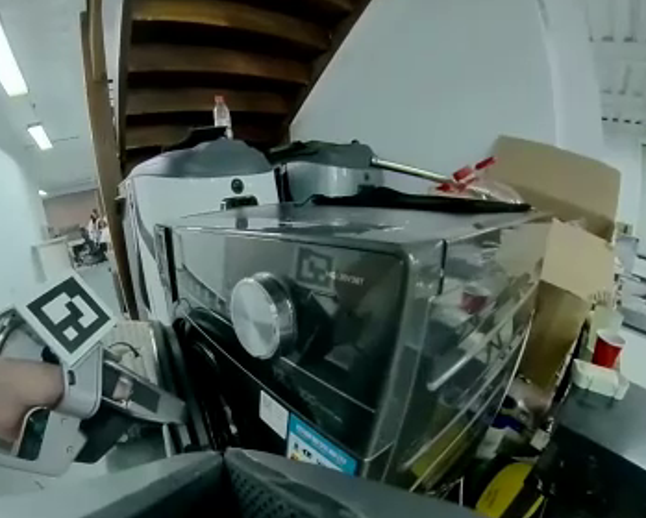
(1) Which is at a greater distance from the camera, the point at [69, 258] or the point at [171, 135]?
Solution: the point at [69, 258]
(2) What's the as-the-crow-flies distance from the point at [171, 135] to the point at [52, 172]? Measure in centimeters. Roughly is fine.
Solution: 366 centimetres
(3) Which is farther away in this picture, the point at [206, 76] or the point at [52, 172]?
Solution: the point at [52, 172]
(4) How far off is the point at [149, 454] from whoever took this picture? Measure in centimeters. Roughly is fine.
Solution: 74 centimetres
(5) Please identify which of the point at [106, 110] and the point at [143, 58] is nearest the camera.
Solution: the point at [143, 58]
